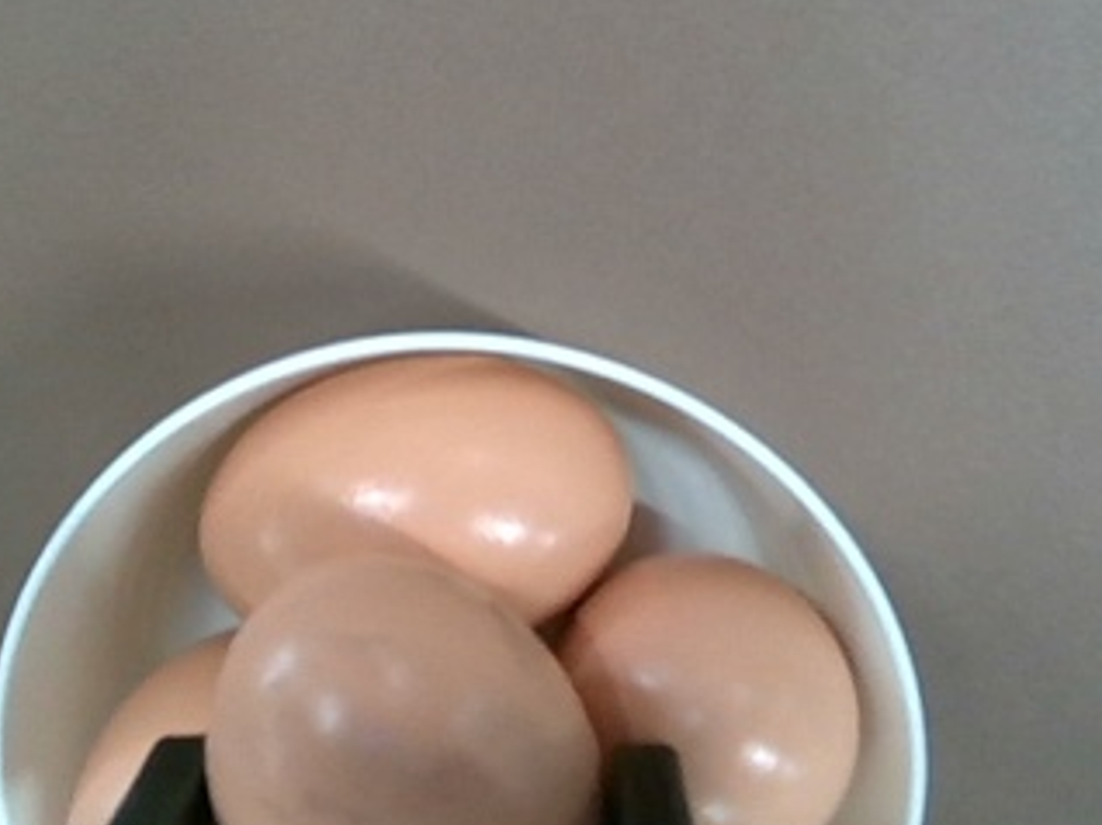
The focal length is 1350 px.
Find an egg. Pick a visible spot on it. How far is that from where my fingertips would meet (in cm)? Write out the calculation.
Where the fingertips would meet: at (422, 816), depth ≈ 16.4 cm
Egg: at (459, 459), depth ≈ 16.7 cm
Forward = object depth - fingertip depth = 16.7 - 16.4 = 0.3 cm
Right of the fingertips ≈ 0.4 cm
Down from the fingertips ≈ -4.3 cm
Total distance = √(forward² + right² + down²) = √(0.3² + 0.4² + (-4.3)²) = 4.3 cm
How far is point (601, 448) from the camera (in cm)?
17.3
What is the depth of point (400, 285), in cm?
20.1
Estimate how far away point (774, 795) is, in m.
0.17
